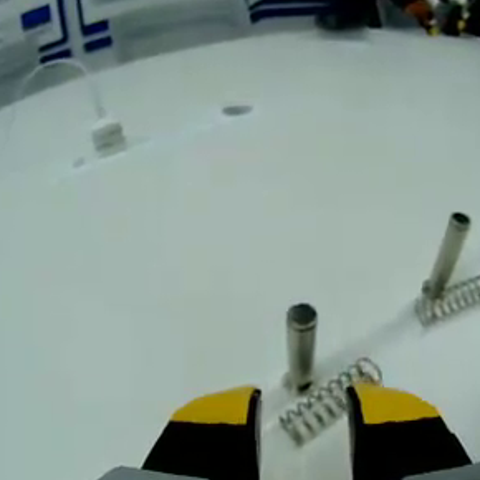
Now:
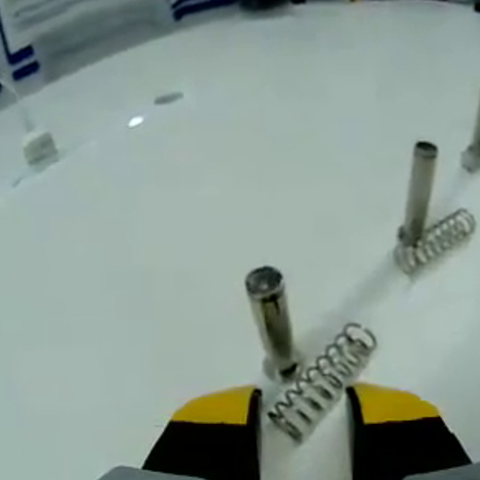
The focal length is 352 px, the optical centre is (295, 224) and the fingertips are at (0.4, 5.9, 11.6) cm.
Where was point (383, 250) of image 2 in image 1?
[405, 299]
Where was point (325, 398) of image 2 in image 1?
[329, 415]
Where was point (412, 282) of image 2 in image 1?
[426, 332]
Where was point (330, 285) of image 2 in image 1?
[353, 324]
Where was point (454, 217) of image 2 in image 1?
[475, 281]
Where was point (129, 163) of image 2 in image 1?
[190, 167]
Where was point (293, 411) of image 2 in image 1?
[301, 420]
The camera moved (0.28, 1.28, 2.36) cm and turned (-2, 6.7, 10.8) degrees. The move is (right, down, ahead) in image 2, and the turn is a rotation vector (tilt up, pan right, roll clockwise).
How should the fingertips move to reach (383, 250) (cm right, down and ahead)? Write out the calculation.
In image 1: (405, 299)
Lens distortion: too large to triangulate
Estimated depth ≈ 18.5 cm
Right of the camera = (x - centre x) × depth / focal length = (383 - 295) × 18.5 / 352 = 4.6 cm
Down from the camera = (y - centre y) × depth / focal length = (250 - 224) × 18.5 / 352 = 1.4 cm
From the fingertips = (right, down, depth) - fingertips = (4.6, 1.4, 18.5) - (0.4, 5.9, 11.6) = (4.2, -4.5, 6.9) cm
Is that point where the fingertips would close? no
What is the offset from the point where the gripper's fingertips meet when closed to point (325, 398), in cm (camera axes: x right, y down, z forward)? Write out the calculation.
In image 1: (329, 415)
Lens distortion: too large to triangulate
Estimated depth ≈ 12.6 cm
Right of the camera ≈ 1.2 cm
Down from the camera ≈ 6.9 cm
From the fingertips = (right, down, depth) - fingertips = (1.2, 6.9, 12.6) - (0.4, 5.9, 11.6) = (0.8, 1.0, 1.0) cm
Is that point where the fingertips would close? maybe
